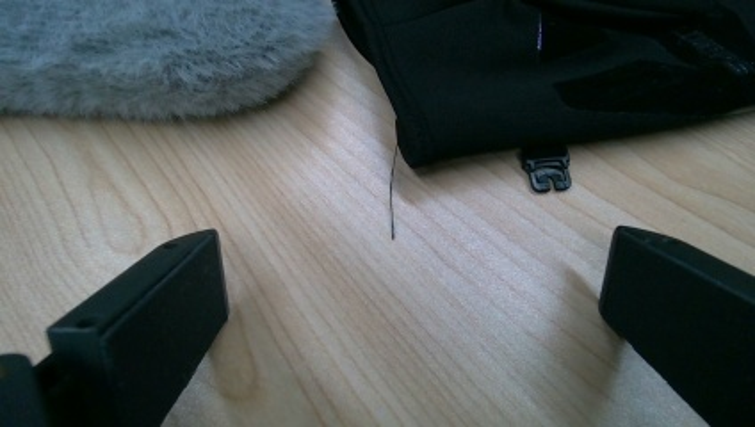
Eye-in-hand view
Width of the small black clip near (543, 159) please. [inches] 0.5 inches
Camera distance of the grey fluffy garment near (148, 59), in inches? 4.5 inches
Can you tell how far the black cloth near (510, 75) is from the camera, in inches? 4.7 inches
